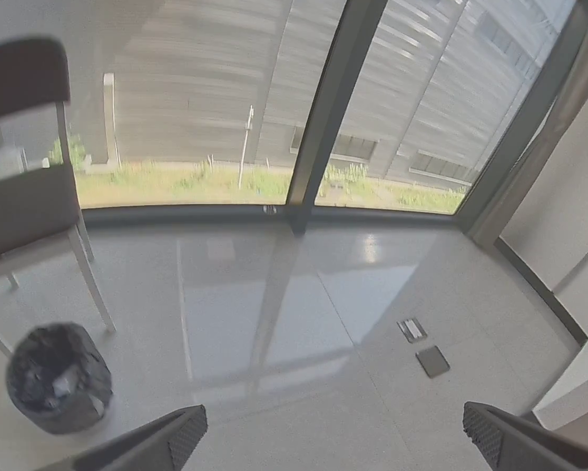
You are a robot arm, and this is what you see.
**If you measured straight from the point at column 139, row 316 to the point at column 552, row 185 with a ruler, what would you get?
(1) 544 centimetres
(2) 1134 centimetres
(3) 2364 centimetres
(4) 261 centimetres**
4

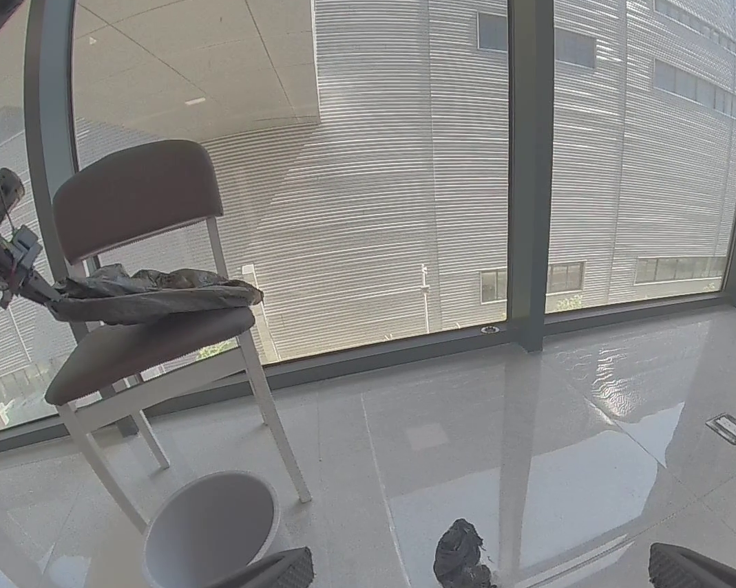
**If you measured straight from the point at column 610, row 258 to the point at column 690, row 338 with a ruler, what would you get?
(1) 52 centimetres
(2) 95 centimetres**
1

